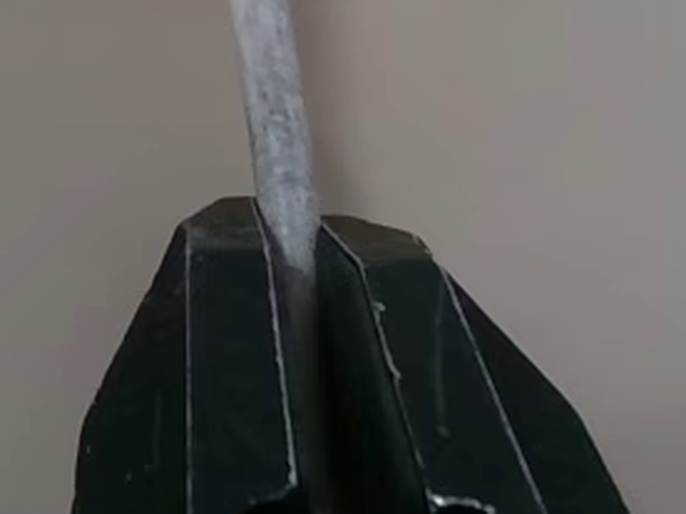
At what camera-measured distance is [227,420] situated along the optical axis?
0.210 ft

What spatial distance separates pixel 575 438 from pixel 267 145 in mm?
39

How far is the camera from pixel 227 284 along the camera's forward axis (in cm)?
7.4

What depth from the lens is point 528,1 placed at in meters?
0.149

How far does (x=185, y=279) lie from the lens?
7.5cm

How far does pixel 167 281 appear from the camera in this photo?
7.5cm

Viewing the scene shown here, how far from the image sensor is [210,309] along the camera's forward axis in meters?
0.072

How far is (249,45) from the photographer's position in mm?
99

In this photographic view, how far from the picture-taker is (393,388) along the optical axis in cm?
6.9

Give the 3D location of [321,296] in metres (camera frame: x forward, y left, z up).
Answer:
(0.083, 0.002, -0.003)

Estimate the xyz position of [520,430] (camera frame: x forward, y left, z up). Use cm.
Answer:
(6.9, -1.2, -1.1)

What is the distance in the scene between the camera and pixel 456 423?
0.223ft

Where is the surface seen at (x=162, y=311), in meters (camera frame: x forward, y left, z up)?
(0.072, 0.013, -0.004)
